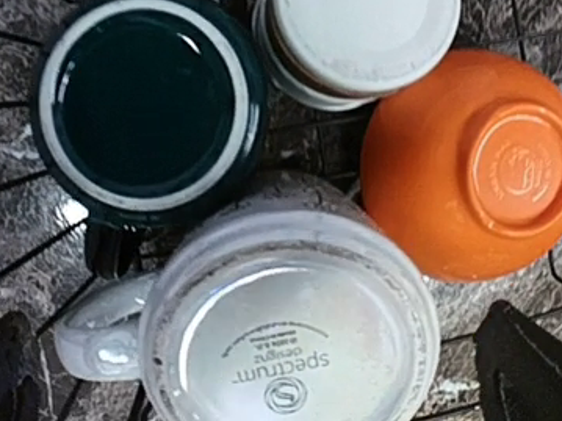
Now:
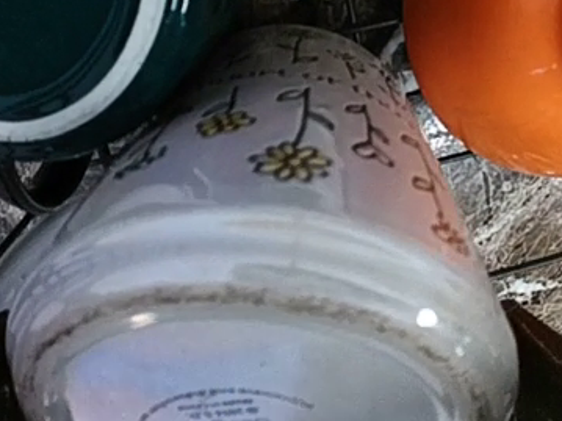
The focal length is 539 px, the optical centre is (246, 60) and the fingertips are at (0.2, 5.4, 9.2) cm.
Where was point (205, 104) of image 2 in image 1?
[261, 192]
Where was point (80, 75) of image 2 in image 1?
[185, 176]
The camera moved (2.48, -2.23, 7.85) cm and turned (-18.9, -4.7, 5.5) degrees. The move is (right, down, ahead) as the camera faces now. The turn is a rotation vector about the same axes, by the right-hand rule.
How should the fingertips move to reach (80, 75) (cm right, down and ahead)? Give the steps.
In image 1: (185, 176)
Lens distortion: small
With the camera's turn undone = (185, 176) rotated by (18.9, 4.7, -5.5) degrees = (233, -1)
Shift in x = 233 - 80 = 153 px
Pixels from centre = 233 - 246 = -13 px
Depth = (focal length × move right - pixels from centre × move ahead) / shift = (539 × 2.48 - (-13) × 7.85) / 153 = (1336.72 - (-102.05)) / 153 = 1438.77 / 153 = 9.4 cm
Right of the camera = (x - centre x) × depth / focal length = (80 - 246) × 9.4 / 539 = -2.9 cm
Down from the camera = (y - centre y) × depth / focal length = (75 - 60) × 9.4 / 539 = 0.3 cm
From the fingertips = (right, down, depth) - fingertips = (-2.9, 0.3, 9.4) - (0.2, 5.4, 9.2) = (-3.1, -5.1, 0.2) cm
Between the fingers? no
